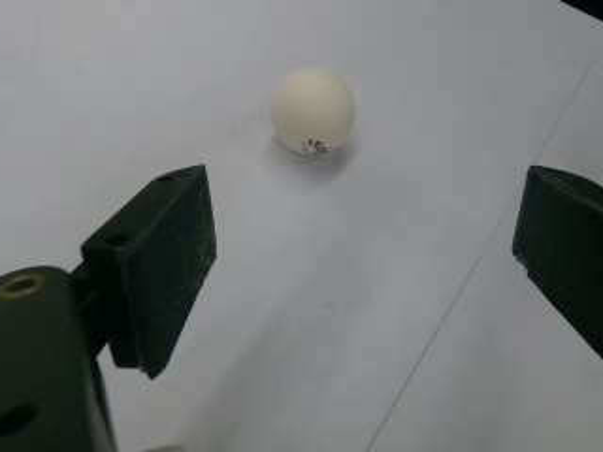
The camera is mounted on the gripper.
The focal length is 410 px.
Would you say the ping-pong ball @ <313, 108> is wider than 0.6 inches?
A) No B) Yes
B)
